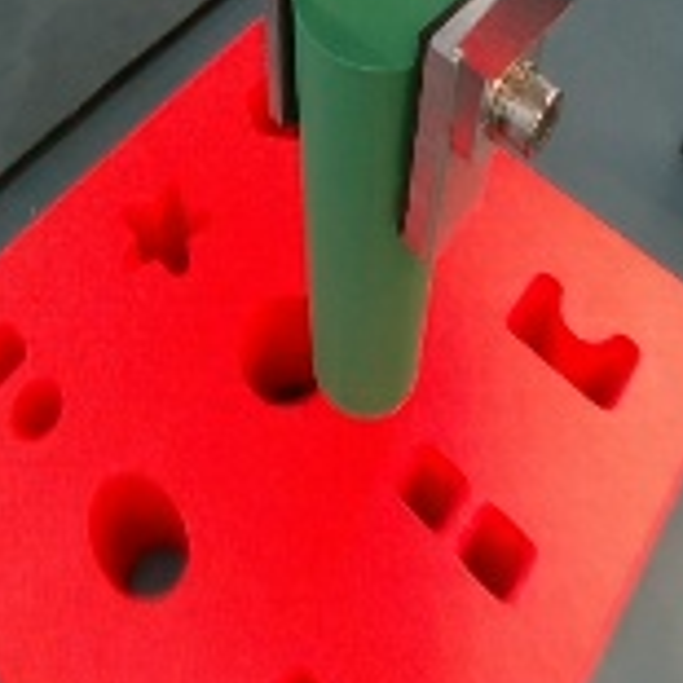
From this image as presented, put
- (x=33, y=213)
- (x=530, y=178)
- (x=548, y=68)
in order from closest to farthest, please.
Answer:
1. (x=530, y=178)
2. (x=33, y=213)
3. (x=548, y=68)

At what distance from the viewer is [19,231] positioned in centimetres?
33.2

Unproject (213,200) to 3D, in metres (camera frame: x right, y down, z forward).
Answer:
(-0.051, -0.043, 0.275)

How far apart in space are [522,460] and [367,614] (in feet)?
0.207

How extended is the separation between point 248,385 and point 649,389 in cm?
14.0

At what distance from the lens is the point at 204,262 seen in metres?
0.262

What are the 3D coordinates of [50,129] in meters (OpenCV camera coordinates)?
(-0.152, -0.083, 0.353)

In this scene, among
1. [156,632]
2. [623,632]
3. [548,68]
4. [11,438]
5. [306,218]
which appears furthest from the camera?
[548,68]

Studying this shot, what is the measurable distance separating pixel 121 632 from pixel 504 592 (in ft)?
0.408

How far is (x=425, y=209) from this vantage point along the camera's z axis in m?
0.130

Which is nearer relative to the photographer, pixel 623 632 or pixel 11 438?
pixel 11 438

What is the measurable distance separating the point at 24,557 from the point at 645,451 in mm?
200

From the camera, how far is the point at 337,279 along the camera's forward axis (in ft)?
0.520

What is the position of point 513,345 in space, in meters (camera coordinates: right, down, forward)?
(0.060, 0.001, 0.245)

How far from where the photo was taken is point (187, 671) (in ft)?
0.658

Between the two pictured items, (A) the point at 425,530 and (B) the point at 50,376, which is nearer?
(A) the point at 425,530

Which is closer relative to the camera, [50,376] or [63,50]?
[50,376]

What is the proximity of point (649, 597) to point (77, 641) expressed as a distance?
200mm

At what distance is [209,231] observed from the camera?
269mm

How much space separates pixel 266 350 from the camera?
26.9 cm

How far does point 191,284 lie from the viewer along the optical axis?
257 mm

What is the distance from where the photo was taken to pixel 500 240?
0.265 m

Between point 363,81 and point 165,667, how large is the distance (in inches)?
5.65
